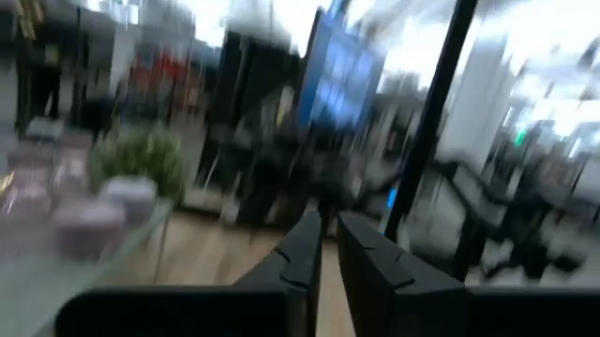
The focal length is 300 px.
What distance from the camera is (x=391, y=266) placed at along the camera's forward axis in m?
0.066

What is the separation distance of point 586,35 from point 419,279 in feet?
8.884

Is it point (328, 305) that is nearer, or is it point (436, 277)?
point (436, 277)

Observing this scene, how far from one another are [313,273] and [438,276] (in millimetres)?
26

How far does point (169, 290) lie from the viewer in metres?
0.035

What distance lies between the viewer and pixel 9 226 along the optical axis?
296 mm

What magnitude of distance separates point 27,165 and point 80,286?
0.148m

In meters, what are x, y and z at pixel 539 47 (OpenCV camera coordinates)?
(1.557, -0.816, 1.972)

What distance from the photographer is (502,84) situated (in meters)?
2.029

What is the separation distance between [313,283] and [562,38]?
2662 mm

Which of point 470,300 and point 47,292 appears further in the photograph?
point 47,292

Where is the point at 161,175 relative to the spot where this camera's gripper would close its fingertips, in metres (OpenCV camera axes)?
(-0.300, -0.010, 0.514)

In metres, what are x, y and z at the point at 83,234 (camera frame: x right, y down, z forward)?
(-0.220, 0.064, 0.302)

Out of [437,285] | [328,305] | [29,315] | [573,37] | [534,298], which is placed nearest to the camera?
[534,298]

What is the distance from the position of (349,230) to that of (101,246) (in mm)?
314

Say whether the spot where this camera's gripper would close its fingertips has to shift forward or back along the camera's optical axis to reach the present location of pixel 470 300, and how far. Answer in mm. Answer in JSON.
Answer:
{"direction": "back", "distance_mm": 74}

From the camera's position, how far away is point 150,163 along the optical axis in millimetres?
618

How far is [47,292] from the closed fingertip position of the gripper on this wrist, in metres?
0.279

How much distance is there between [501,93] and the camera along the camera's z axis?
2.033 m

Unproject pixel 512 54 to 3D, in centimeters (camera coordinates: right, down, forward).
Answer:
(140.0, -77.9, 200.4)

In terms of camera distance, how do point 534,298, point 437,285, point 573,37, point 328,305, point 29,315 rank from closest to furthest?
point 534,298, point 437,285, point 29,315, point 328,305, point 573,37

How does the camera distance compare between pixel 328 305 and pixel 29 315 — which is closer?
pixel 29 315

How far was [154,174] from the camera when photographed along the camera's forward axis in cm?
61.4

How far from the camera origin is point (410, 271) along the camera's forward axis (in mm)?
64

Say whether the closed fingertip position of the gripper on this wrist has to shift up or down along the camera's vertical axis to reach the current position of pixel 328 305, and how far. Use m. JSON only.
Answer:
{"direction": "down", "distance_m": 0.239}

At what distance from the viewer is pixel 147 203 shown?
0.437 m

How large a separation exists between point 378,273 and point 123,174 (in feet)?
2.048
